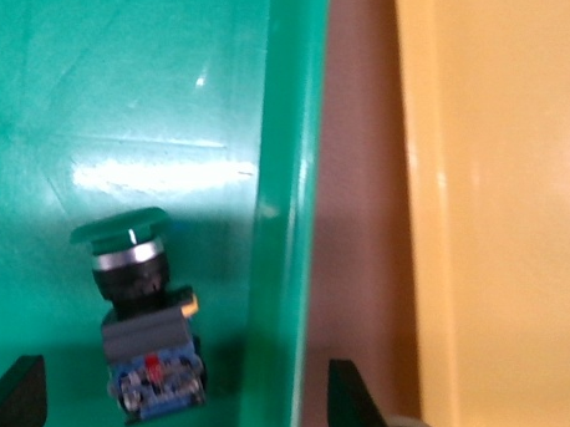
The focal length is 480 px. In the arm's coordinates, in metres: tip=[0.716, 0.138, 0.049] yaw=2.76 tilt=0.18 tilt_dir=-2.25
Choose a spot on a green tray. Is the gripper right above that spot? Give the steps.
Green tray: at (52, 64)
Going straight down, the gripper lands at: (192, 353)
Error right in the image ≈ -0.060 m
Error up in the image ≈ 0.122 m
Image right, in the arm's axes = (cos(yaw), sin(yaw)) = (cos(2.76), sin(2.76)) = (-0.928, 0.372)
Image up, in the arm's axes = (-sin(yaw), cos(yaw)) = (-0.372, -0.928)
Move = error right * image right + error up * image up = -0.060 * (-0.928, 0.372) + 0.122 * (-0.372, -0.928) = (0.010, -0.136) m
New position = tip + move = (0.716, 0.138) + (0.010, -0.136) = (0.726, 0.002) m
Distance to move = sqrt(0.010^2 + (-0.136)^2) = 0.136 m
Lined up (within 0.02 m)? 0.136 >= 0.02, so no
